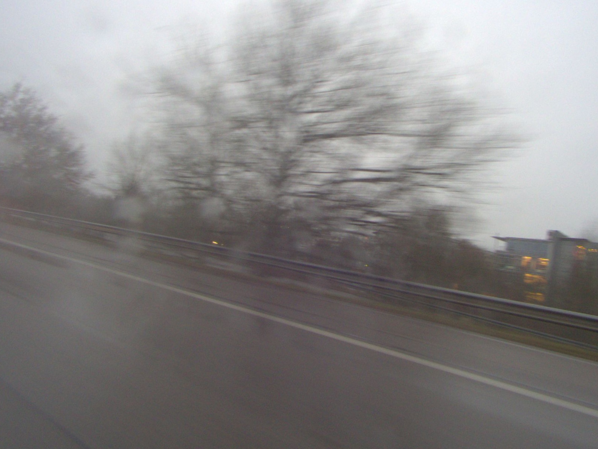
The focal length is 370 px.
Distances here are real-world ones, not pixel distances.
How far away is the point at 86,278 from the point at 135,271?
1873mm

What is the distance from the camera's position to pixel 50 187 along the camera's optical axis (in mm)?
30407

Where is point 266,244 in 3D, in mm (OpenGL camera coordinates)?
(-1367, -799, -15561)

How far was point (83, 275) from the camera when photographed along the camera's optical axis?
327 inches

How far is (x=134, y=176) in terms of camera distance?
27457 millimetres

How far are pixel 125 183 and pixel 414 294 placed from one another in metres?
23.9

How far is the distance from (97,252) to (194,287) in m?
6.19

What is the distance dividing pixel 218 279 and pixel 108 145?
2014 cm

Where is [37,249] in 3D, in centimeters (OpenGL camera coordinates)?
(-804, -73, -1170)

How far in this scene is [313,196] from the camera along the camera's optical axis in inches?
685

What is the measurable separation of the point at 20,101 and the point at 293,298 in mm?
40572

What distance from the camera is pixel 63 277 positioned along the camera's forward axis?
25.2ft

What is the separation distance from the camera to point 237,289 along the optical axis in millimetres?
9241

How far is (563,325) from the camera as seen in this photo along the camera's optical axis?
7.35 m

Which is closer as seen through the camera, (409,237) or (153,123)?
(409,237)

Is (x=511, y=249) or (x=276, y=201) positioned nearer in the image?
(x=276, y=201)

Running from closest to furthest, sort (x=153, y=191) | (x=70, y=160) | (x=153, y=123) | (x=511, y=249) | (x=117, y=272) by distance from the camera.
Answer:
(x=117, y=272) < (x=153, y=123) < (x=153, y=191) < (x=70, y=160) < (x=511, y=249)

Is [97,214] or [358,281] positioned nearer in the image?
[358,281]

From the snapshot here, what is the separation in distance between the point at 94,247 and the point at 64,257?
11.2ft

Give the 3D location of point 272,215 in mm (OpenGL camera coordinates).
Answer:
(-1123, 348, -15626)

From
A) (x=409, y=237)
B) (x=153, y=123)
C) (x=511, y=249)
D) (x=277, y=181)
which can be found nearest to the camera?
(x=409, y=237)

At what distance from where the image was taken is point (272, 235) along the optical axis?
1558 centimetres

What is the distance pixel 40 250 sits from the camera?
11.3 m
